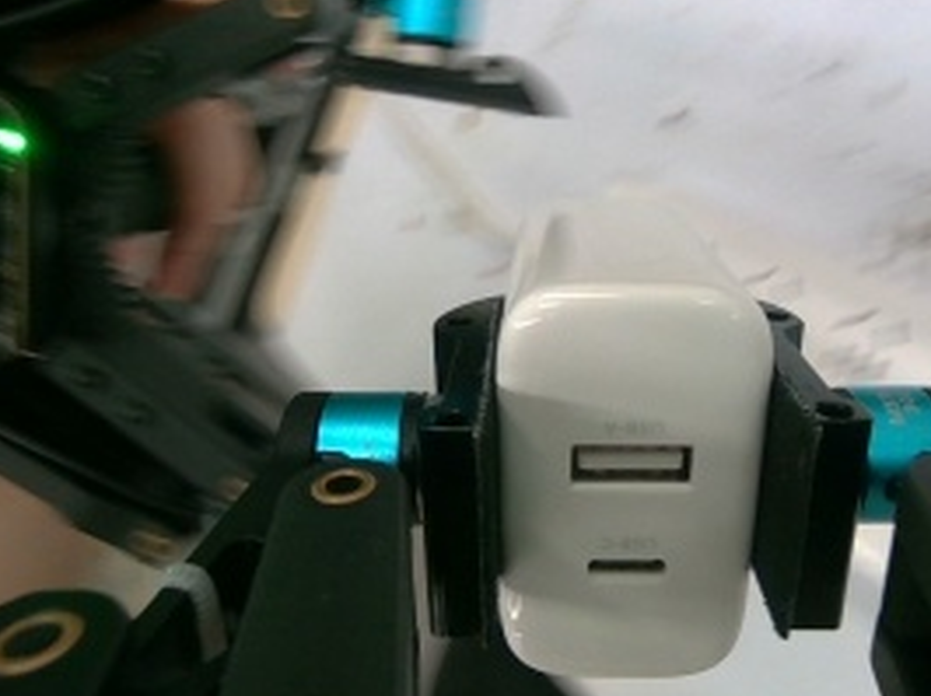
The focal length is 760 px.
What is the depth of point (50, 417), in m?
0.139
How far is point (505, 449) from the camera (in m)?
0.085
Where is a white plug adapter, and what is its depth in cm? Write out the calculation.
Position in the image: (638, 348)
Edges: (502, 438), (761, 438)
Span in pixels = 761 - 502 = 259 px
True span ≈ 2.9 cm
Depth = focal length × true span / span in pixels = 760 × 2.9 / 259 = 8.5 cm
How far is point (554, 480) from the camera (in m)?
0.085
